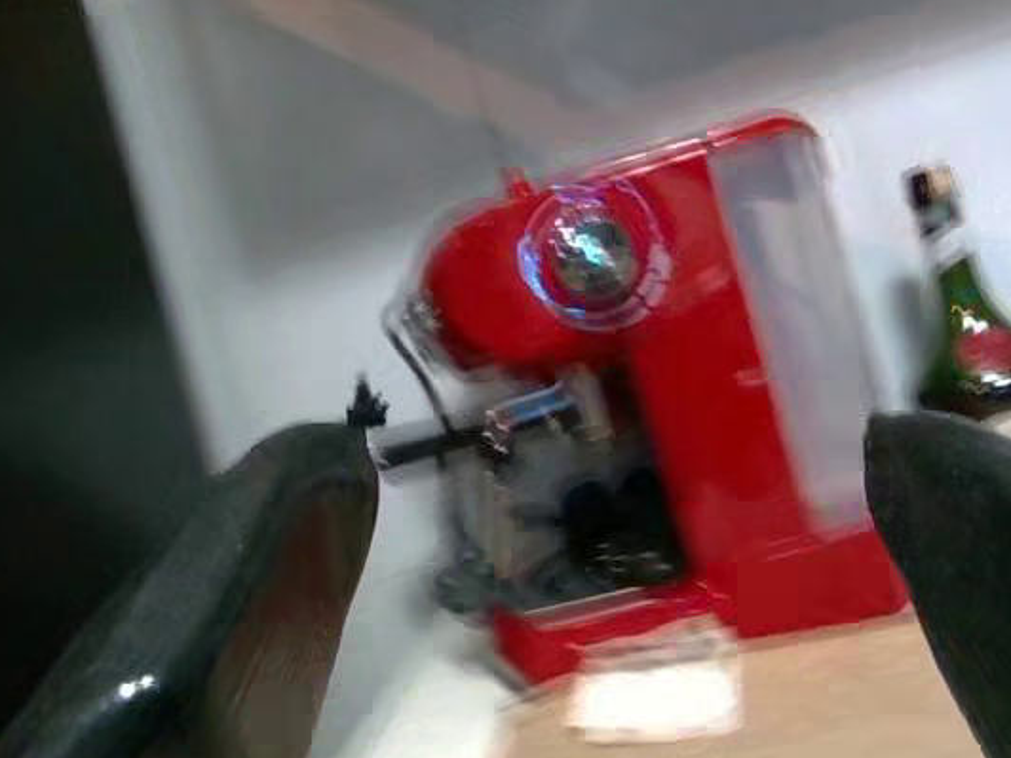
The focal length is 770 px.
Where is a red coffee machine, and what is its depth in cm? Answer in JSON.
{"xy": [654, 297], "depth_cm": 42.6}
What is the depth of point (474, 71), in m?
0.702
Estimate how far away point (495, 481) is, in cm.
46.4
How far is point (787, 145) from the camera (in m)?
0.427
